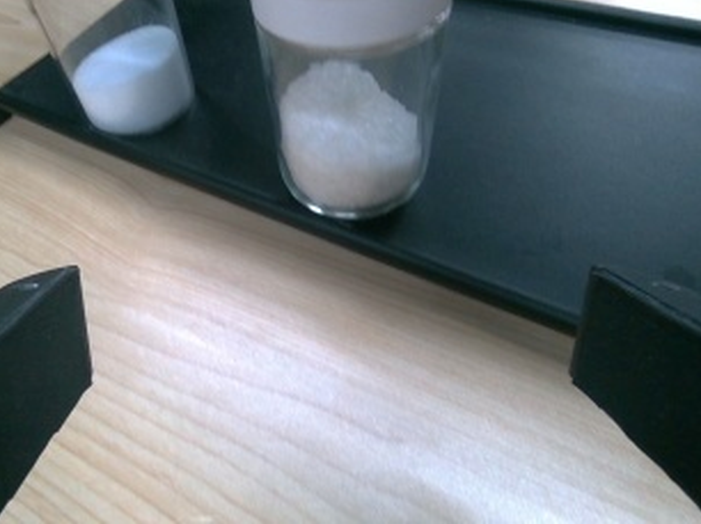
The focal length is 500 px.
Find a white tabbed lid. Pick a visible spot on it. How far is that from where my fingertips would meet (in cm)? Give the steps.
Where the fingertips would meet: pixel (327, 278), depth ≈ 11.2 cm
White tabbed lid: pixel (337, 12), depth ≈ 12.6 cm
Ahead = object depth - fingertip depth = 12.6 - 11.2 = 1.4 cm
Right of the fingertips ≈ 0.4 cm
Down from the fingertips ≈ -6.6 cm
Straight-line distance = √(ahead² + right² + down²) = √(1.4² + 0.4² + (-6.6)²) = 6.8 cm
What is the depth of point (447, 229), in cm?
19.4
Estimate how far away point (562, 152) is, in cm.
21.3
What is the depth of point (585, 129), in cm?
22.1
